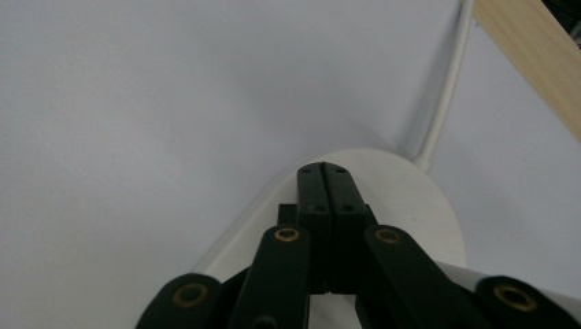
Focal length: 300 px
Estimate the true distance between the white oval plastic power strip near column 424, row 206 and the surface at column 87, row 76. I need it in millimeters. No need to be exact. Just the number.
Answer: 164
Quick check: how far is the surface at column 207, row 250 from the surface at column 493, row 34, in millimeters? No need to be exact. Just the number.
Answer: 221
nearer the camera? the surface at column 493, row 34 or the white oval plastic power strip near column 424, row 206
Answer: white oval plastic power strip near column 424, row 206
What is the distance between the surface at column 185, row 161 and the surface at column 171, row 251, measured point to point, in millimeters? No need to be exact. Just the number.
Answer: 40
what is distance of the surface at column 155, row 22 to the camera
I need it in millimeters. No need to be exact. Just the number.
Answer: 139
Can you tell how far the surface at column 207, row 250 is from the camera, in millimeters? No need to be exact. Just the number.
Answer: 134
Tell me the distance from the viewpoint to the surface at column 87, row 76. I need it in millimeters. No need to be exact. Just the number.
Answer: 129
